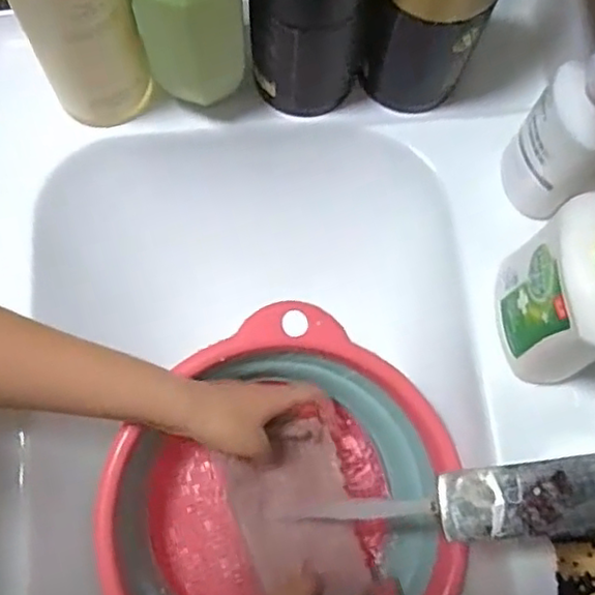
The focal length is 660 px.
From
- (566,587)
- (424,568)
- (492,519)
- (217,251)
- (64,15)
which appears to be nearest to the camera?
(492,519)

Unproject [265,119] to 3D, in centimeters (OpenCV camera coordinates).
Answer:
(-2.7, -14.3, 53.4)

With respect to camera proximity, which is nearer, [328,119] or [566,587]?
[566,587]

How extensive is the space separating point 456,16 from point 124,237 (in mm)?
318

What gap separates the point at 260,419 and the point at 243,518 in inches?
4.24

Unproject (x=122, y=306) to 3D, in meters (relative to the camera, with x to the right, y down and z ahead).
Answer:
(-0.164, 0.009, 0.608)

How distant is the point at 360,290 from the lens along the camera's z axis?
61.5 centimetres

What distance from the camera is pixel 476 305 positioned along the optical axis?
23.55 inches

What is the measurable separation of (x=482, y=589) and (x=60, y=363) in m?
0.341

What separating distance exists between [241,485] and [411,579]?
155 mm

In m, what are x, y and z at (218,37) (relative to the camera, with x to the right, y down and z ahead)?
(-0.054, -0.177, 0.451)

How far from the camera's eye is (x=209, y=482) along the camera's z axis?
21.74 inches

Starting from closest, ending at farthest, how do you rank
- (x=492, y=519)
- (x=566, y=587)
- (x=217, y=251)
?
(x=492, y=519) < (x=566, y=587) < (x=217, y=251)

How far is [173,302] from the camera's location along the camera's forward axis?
61.4 centimetres

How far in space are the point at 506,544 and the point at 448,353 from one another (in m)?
0.184

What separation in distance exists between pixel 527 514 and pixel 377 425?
0.206 metres

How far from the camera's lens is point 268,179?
0.565 meters

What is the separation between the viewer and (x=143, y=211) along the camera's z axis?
1.851 ft

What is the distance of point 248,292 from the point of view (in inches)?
24.36

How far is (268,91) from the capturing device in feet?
1.697

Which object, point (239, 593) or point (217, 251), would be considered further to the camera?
point (217, 251)

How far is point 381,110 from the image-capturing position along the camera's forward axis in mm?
535
